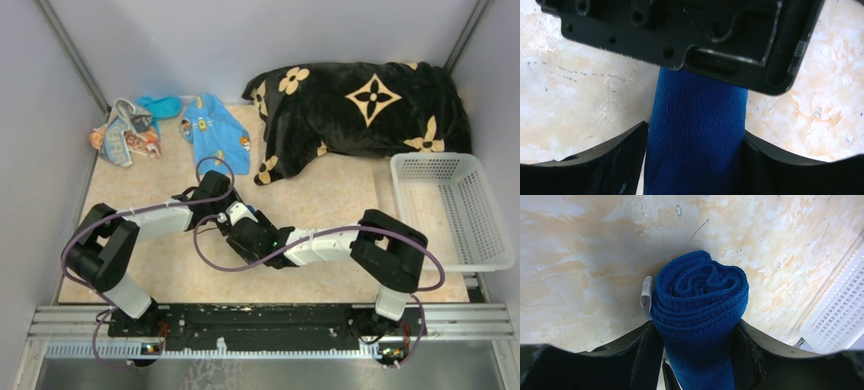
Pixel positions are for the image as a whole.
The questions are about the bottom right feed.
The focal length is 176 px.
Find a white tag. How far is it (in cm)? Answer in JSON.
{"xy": [646, 293], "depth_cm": 11.0}
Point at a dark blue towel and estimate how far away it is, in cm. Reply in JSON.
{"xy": [699, 312], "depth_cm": 10.3}
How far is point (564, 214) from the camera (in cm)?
7.9
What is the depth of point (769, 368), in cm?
6.3
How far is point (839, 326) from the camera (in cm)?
41.1
